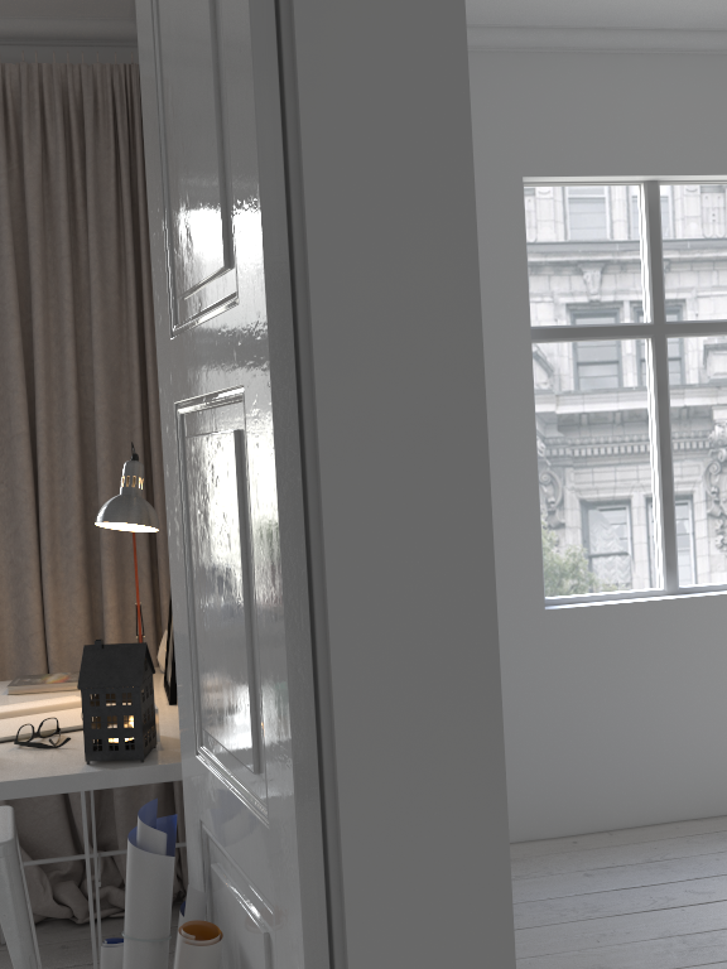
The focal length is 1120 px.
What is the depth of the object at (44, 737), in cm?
250.2
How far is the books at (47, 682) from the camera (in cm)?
314.7
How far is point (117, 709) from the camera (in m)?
2.29
